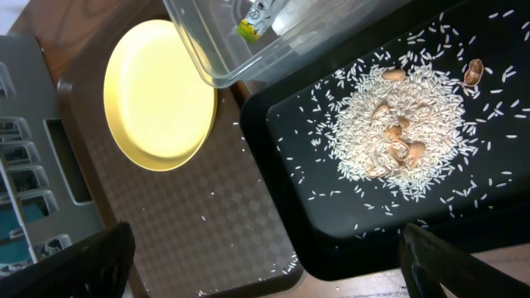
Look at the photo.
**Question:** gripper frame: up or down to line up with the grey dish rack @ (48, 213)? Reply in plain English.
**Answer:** It's down in the gripper's frame.

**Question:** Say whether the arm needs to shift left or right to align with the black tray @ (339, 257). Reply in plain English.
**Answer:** Going by the photo, right.

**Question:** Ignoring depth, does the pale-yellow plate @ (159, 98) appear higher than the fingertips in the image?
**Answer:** Yes.

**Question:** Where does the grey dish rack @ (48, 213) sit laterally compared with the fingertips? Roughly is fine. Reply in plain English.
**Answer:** About 306 mm left, I think.

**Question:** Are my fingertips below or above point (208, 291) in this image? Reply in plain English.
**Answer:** In the image, the fingertips are above point (208, 291).

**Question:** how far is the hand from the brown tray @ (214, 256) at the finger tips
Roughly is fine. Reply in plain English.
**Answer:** 277 mm, roughly.

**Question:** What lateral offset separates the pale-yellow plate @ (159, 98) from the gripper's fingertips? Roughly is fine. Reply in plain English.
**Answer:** About 137 mm left.

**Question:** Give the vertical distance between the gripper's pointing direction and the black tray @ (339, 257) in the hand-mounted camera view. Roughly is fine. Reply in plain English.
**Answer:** Target offset 140 mm down.

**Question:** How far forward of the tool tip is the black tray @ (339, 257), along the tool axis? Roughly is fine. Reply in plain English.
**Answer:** Around 128 mm forward.

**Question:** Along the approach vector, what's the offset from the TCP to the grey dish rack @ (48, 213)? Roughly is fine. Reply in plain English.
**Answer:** 231 mm along the approach axis.

